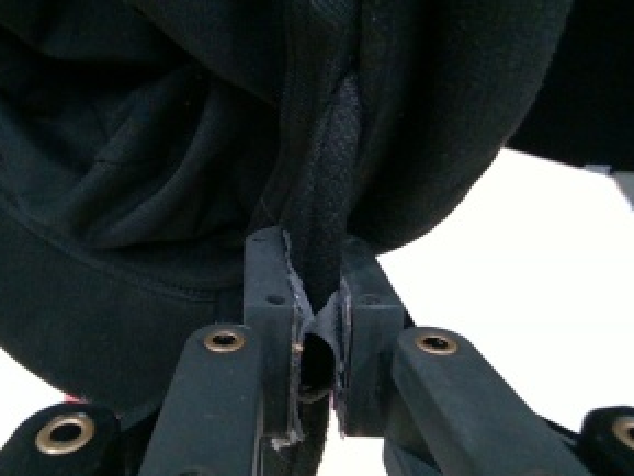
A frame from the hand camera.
<question>Camera-wise, the surface at [126, 222] or the surface at [385, 49], which is closer?</question>
<answer>surface at [385, 49]</answer>
<question>Need the camera-distance difference: the surface at [534, 404] minus the surface at [3, 255]. [mm]</question>
<answer>88</answer>
<question>So is the surface at [110, 242] further from the camera than 76 millimetres, would you say? Write 1 for yes and 0 for no.</question>
<answer>1</answer>
<question>Determine whether the surface at [312, 172] or the surface at [29, 238] is closer to the camera.</question>
<answer>surface at [312, 172]</answer>
<question>Q: distance between the surface at [126, 222] and the surface at [3, 255] (mm)?</question>
<answer>59</answer>
